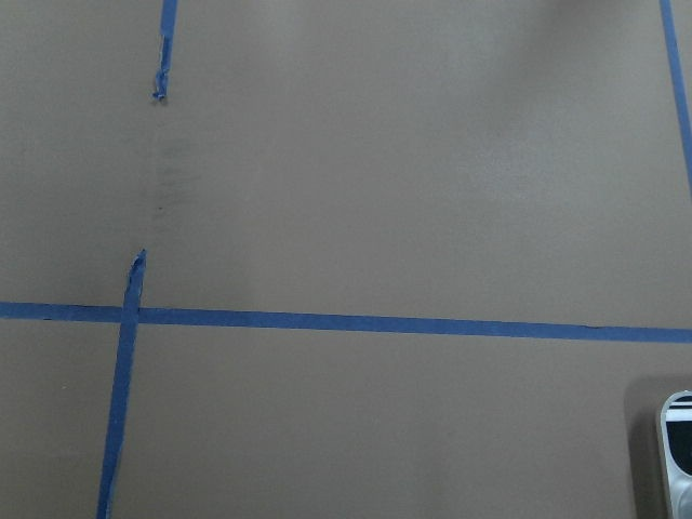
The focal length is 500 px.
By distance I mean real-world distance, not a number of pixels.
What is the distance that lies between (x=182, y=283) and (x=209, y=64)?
0.520 feet

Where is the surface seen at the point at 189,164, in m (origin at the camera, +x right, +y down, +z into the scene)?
(-0.105, -0.065, 0.337)

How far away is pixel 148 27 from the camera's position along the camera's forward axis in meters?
0.357

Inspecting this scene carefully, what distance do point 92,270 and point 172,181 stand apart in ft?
0.249

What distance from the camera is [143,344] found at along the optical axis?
1.010ft

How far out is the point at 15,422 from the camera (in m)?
0.290

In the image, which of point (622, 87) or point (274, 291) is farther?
point (622, 87)

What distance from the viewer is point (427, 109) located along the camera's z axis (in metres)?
0.368

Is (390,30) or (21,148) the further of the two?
(390,30)

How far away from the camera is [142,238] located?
323 mm

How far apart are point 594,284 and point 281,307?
21.7 cm

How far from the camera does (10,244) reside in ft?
1.025

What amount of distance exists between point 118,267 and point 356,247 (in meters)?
0.152

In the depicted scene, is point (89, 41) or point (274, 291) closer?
point (274, 291)

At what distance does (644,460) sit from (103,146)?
411 mm

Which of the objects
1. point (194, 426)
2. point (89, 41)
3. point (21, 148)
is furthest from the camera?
point (89, 41)

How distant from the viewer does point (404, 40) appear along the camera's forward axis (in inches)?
14.93

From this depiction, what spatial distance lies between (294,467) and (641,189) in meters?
0.315

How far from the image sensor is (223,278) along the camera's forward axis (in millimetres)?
323

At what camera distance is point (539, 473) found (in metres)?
0.317

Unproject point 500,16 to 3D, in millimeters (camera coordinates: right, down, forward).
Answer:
(120, -193, 394)

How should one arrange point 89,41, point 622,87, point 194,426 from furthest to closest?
1. point 622,87
2. point 89,41
3. point 194,426

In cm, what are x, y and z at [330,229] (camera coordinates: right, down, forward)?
(-1.1, -2.2, 33.8)
